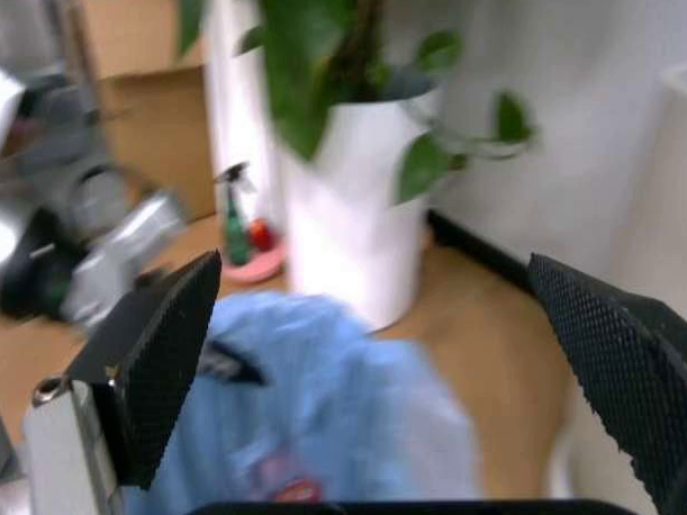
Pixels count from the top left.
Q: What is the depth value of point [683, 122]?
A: Roughly 324 mm
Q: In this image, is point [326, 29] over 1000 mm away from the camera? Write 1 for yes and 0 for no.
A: 0
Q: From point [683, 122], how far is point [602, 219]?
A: Roughly 547 mm
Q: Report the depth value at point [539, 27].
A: Roughly 812 mm
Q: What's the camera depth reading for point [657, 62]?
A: Roughly 672 mm
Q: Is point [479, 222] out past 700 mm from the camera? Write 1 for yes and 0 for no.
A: 1
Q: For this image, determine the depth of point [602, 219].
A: Roughly 801 mm
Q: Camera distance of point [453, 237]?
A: Roughly 1126 mm
